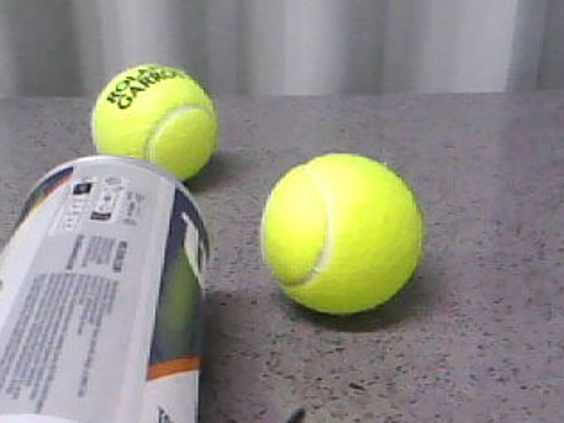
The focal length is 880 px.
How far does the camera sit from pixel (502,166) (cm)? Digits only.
53.0

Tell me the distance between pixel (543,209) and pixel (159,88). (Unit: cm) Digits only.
21.6

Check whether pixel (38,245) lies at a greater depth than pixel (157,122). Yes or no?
no

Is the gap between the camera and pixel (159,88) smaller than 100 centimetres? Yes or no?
yes

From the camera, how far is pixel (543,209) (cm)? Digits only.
47.4

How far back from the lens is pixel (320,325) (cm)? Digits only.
36.6

